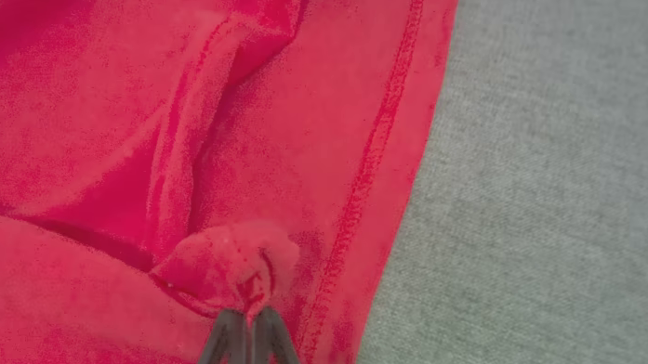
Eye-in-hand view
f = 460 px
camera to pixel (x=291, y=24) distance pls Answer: 17.2 cm
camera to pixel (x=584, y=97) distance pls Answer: 17.2 cm
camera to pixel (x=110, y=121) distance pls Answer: 15.0 cm
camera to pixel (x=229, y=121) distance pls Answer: 15.6 cm
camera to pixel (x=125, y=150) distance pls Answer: 13.4 cm
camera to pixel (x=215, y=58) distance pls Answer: 13.8 cm
